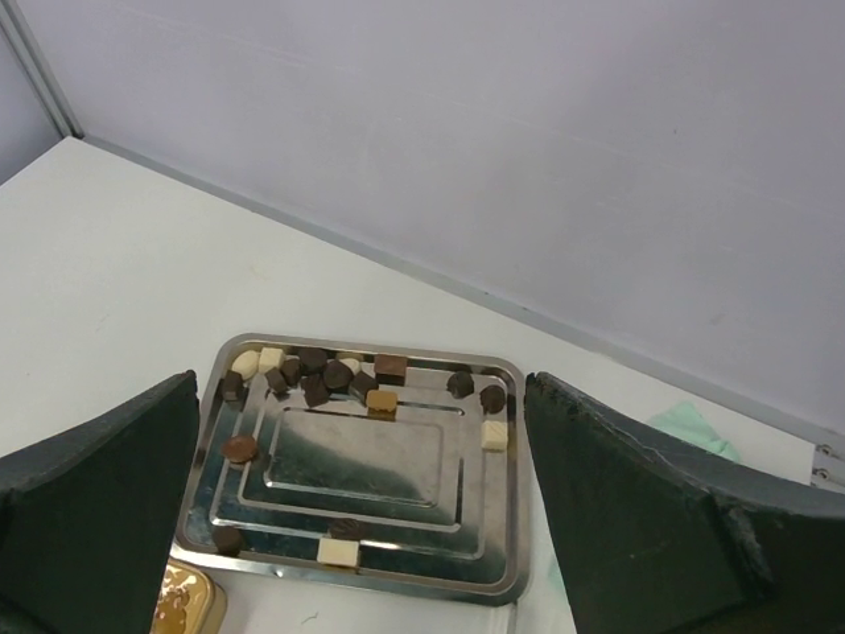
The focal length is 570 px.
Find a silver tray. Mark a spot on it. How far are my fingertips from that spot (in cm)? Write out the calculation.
Where the fingertips would meet: pixel (359, 383), depth ~ 15.0 cm
Silver tray: pixel (402, 474), depth ~ 57.7 cm
Ahead = object depth - fingertip depth = 57.7 - 15.0 = 42.7 cm
Right of the fingertips ~ 3.8 cm
Down from the fingertips ~ 14.1 cm
Distance = sqrt(ahead**2 + right**2 + down**2) = sqrt(42.7**2 + 3.8**2 + 14.1**2) = 45.1 cm
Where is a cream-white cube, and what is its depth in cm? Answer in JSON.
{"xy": [494, 428], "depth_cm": 59.0}
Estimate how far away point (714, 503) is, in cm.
6.9
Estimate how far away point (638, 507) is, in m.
0.088
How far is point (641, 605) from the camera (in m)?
0.087
